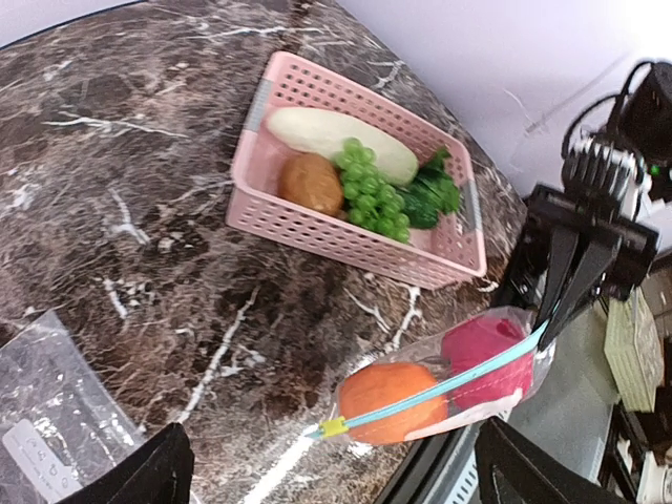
Nearer to camera: the spot at [336, 251], or the spot at [560, 244]? Answer in a sentence. It's the spot at [560, 244].
which one closer to camera, the spot at [151, 164] or the spot at [135, 387]? Answer in a sentence. The spot at [135, 387] is nearer.
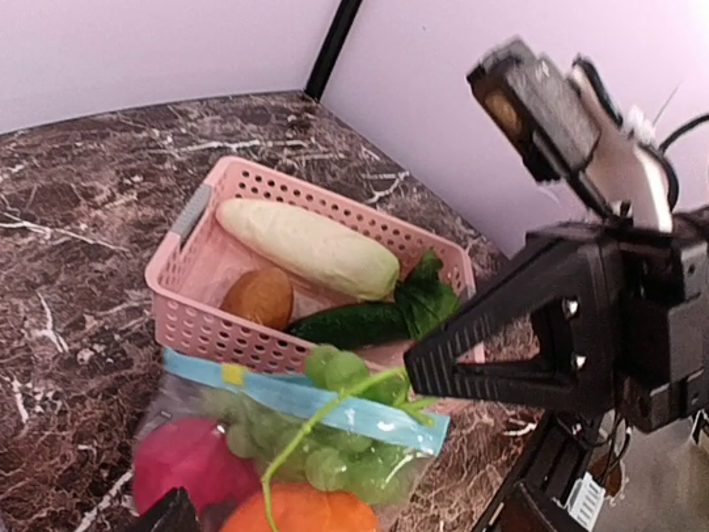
Nearer to camera: the spot at [375, 334], or the spot at [190, 528]? Answer in a sentence. It's the spot at [190, 528].
which one closer to camera, the spot at [80, 346] or the spot at [518, 245]? Answer in a sentence. The spot at [80, 346] is nearer.
